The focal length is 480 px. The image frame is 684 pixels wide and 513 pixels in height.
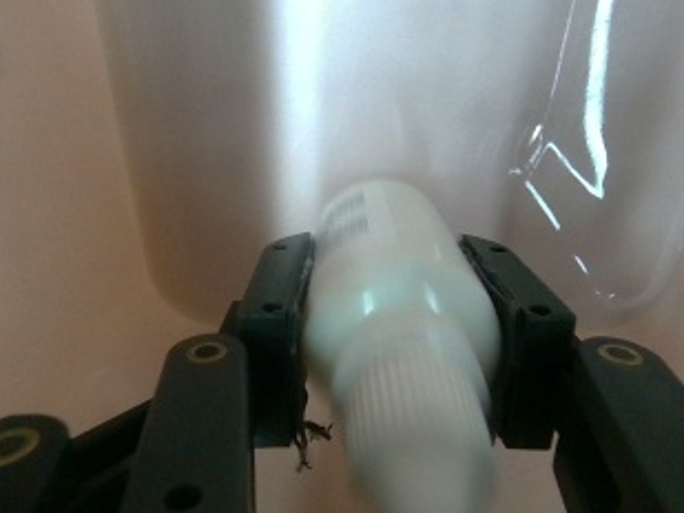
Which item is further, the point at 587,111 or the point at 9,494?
the point at 587,111

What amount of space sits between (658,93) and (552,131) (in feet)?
0.078

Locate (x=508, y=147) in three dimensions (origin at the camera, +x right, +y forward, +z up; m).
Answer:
(0.040, 0.116, 0.026)

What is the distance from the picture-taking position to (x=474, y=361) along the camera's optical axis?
0.232ft

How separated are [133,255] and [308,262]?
0.215ft

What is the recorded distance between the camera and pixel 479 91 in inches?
4.31

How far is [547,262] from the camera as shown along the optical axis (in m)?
0.132

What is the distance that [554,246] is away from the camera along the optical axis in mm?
129

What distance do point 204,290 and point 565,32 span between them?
11.1 cm

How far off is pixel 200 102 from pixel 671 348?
5.95 inches

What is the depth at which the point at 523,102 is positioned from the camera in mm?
110

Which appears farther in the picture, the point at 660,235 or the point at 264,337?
the point at 660,235

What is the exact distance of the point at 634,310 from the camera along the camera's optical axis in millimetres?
141

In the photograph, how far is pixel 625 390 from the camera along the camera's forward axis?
6.3cm

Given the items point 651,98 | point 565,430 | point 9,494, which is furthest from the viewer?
point 651,98

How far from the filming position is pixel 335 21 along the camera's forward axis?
102 mm

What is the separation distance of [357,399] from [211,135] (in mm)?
77

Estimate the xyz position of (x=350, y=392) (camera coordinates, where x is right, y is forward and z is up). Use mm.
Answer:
(1, 67, -19)

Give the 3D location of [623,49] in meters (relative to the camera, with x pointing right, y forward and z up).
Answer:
(0.061, 0.104, 0.045)

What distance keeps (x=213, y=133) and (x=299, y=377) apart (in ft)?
0.216

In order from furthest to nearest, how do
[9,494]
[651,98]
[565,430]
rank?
[651,98] → [565,430] → [9,494]

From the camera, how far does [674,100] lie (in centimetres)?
11.0
